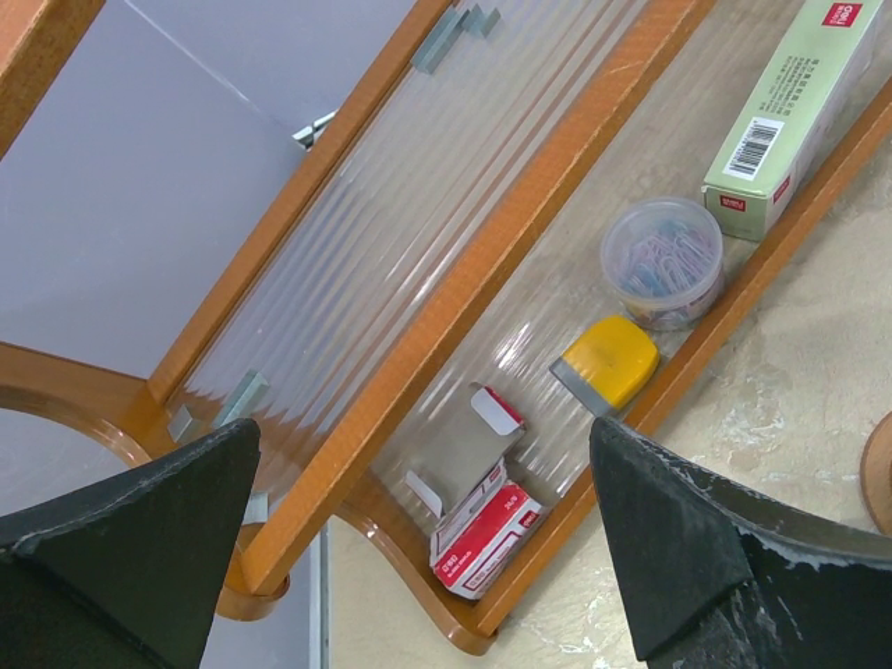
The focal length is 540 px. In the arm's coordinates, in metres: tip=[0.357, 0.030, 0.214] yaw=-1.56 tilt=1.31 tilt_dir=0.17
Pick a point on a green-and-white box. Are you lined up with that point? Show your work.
Green-and-white box: pixel (825, 52)
Where the gripper would land if it went straight down: (617, 507)
Error right in the image ≈ 0.146 m
Error up in the image ≈ 0.193 m
Image right, in the arm's axes = (cos(yaw), sin(yaw)) = (cos(-1.56), sin(-1.56)) = (0.011, -1.000)
Image up, in the arm's axes = (-sin(yaw), cos(yaw)) = (1.000, 0.011)
Move = error right × image right + error up × image up = 0.146 × (0.011, -1.000) + 0.193 × (1.000, 0.011) = (0.195, -0.144) m
Target = tip + move = (0.357, 0.030) + (0.195, -0.144) = (0.552, -0.114) m
Distance to move = √(0.195² + (-0.144)²) = 0.242 m
Lined up (within 0.02 m)? 0.242 ≥ 0.02, so no
